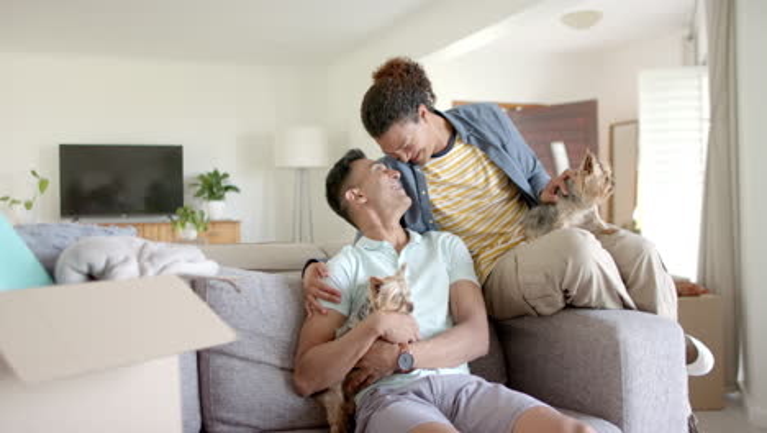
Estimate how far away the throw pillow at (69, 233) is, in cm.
151.2
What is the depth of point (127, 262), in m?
1.23
